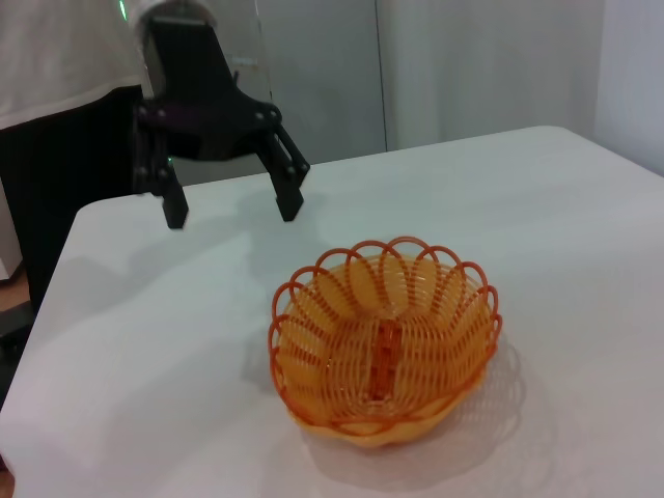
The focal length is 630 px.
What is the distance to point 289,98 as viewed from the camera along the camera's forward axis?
6.030 feet

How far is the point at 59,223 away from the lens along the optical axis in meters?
1.096

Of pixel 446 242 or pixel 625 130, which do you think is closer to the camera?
pixel 446 242

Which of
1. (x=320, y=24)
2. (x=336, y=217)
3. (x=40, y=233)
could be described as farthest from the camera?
(x=320, y=24)

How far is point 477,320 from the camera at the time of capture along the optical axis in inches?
15.97

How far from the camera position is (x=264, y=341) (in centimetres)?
46.1

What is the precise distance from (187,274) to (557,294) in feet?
1.024

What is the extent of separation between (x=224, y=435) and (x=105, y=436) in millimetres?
74

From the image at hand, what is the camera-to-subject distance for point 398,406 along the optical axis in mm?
376

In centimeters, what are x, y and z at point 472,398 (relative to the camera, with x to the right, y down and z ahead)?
(8.3, 9.2, 39.3)

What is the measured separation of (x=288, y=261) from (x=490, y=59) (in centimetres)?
66.6

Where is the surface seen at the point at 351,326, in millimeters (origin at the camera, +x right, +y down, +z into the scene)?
(9, 53, 442)

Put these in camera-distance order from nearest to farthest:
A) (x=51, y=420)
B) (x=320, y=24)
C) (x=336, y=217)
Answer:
(x=51, y=420), (x=336, y=217), (x=320, y=24)

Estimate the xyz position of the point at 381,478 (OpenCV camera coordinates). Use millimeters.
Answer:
(23, 124, 344)

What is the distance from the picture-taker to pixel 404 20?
1490mm

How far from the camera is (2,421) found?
406mm

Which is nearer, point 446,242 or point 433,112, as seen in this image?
point 446,242

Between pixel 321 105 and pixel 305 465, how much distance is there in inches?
63.35

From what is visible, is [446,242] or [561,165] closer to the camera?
[446,242]

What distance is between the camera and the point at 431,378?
0.395 meters

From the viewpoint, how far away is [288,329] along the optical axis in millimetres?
401

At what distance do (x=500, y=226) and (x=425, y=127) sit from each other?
917mm

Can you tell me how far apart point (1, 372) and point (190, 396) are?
51.06 inches
